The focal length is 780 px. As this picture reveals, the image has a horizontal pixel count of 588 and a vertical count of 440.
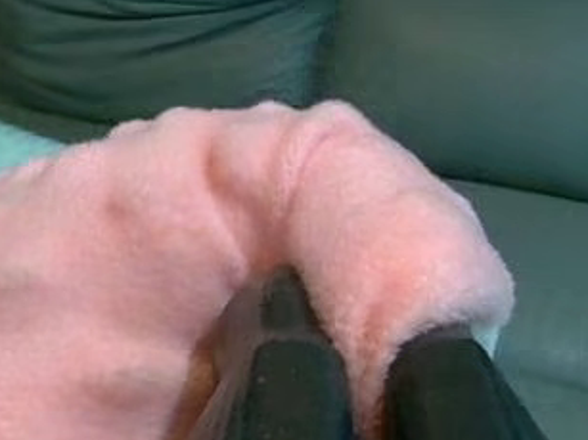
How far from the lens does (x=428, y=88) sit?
37.05 inches

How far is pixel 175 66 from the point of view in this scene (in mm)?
1036

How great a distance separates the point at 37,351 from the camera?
0.324 feet

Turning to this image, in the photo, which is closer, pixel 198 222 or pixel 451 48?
pixel 198 222

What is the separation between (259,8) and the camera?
1.024 m

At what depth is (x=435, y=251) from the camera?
0.083 meters

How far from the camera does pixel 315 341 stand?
7.6cm

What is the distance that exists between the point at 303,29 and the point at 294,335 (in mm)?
991

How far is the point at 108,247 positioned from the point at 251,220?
0.021 m

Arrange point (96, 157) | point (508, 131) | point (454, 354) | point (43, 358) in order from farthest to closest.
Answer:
point (508, 131)
point (96, 157)
point (43, 358)
point (454, 354)

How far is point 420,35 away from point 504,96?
0.128 m

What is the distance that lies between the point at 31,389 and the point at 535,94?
87.8cm

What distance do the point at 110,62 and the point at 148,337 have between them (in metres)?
1.003

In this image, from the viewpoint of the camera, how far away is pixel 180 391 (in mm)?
98

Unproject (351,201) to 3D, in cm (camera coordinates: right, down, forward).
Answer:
(0.7, -0.2, 9.6)

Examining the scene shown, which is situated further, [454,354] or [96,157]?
[96,157]

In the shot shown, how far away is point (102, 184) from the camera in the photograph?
117 mm

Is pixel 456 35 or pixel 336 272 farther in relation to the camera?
pixel 456 35

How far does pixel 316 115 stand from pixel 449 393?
0.060 m

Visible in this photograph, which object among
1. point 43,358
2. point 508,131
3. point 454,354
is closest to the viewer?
point 454,354

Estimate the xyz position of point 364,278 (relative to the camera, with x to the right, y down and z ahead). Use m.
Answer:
(0.008, 0.006, 0.083)

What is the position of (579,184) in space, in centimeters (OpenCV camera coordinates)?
(32.5, -3.9, 90.0)

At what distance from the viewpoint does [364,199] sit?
96 millimetres
